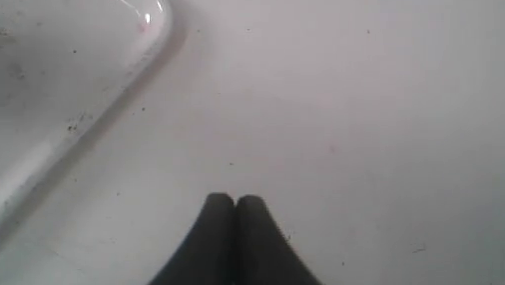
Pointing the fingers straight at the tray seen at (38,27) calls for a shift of 10.7 cm left and 1.6 cm up.
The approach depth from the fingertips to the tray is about 17.3 cm.
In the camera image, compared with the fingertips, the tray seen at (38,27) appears higher.
